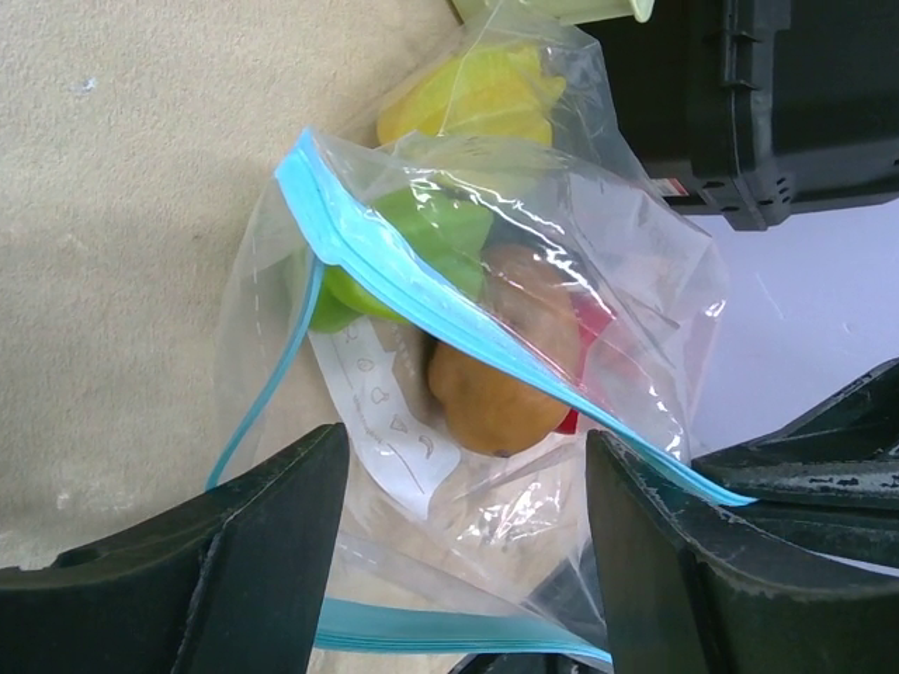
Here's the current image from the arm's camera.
(1) Which side would I find the blue zip strip at pixel (x=377, y=259) on relative to my fingers, left or right?
Solution: left
(2) What's the z-distance of the blue zip strip at pixel (x=377, y=259) from the camera? (Unit: millimetres)
Solution: 102
